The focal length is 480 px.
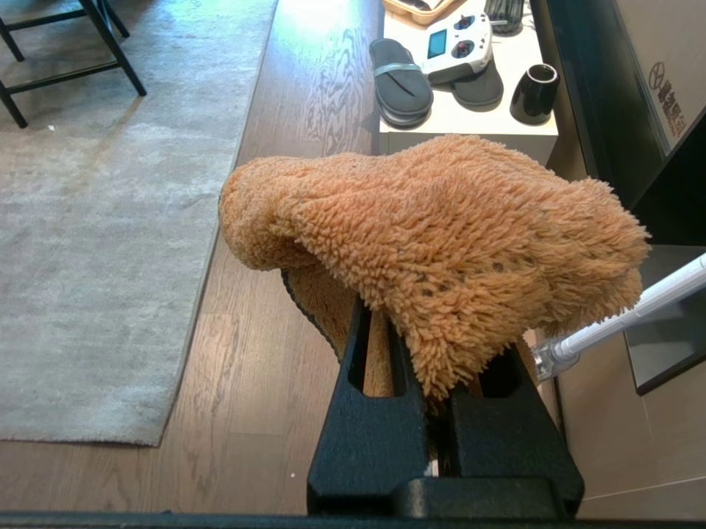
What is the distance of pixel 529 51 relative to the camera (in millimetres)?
1124

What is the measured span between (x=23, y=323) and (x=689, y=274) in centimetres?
149.2

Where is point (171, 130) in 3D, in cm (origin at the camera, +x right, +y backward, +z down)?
(-61.5, -160.5, -45.2)

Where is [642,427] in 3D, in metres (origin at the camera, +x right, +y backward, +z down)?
(0.454, -0.709, 0.257)

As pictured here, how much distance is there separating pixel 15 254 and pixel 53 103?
2.076ft

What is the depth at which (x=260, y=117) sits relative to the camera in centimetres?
162.5

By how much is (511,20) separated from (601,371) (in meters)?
0.86

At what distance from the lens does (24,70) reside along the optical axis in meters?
1.77

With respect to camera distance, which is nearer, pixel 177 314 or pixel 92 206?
pixel 177 314

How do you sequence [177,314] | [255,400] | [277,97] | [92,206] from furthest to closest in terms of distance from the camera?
[277,97] → [92,206] → [177,314] → [255,400]

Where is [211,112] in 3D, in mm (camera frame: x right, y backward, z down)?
(-495, -1646, -528)

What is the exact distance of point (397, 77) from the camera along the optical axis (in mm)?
1040

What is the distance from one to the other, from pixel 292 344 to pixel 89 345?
52.0cm

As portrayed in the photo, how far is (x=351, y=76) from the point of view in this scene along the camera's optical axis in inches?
68.02

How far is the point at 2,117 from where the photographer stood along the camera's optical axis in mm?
1657

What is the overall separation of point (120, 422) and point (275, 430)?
0.37m

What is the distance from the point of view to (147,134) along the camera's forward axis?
160.0 centimetres

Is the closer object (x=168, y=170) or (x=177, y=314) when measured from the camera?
(x=177, y=314)

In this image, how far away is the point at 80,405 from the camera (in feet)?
3.77

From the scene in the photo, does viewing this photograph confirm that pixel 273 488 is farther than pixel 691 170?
Yes

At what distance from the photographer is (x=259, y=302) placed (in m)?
1.27

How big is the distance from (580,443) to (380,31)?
5.286 ft

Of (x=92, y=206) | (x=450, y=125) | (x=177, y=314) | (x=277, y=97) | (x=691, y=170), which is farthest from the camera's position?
(x=277, y=97)
